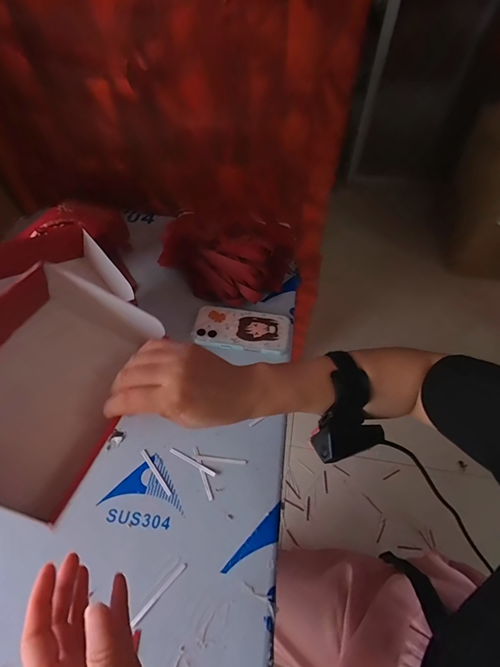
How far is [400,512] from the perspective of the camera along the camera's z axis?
3.194 feet

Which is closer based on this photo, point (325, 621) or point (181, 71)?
point (325, 621)

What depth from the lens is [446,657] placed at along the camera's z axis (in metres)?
0.365

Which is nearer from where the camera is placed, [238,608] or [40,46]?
[238,608]

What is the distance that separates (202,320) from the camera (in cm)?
54.6

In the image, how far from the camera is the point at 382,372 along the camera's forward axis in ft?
1.086

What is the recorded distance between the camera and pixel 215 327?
0.537 metres

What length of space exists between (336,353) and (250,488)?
0.195 m

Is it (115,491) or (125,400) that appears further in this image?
(115,491)

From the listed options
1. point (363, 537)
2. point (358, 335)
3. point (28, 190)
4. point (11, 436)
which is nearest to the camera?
point (11, 436)

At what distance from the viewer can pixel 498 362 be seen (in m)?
1.439

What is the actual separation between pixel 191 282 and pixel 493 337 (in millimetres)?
1385

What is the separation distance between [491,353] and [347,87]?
133.8 cm

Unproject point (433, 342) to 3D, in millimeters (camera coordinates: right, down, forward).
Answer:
(874, 45, 1605)

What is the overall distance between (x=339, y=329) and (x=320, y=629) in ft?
4.873

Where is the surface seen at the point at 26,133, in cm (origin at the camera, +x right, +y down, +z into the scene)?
(-42.0, -37.5, 63.3)

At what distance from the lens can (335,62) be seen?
52.0 cm

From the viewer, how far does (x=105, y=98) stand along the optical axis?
1.917 feet

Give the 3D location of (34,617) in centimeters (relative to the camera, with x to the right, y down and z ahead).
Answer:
(-13.9, 18.3, 21.8)

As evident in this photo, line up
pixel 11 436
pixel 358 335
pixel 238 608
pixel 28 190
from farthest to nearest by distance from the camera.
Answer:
pixel 358 335 → pixel 28 190 → pixel 238 608 → pixel 11 436

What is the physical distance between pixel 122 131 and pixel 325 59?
0.362 metres

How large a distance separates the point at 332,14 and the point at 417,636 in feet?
2.589

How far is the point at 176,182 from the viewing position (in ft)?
2.143
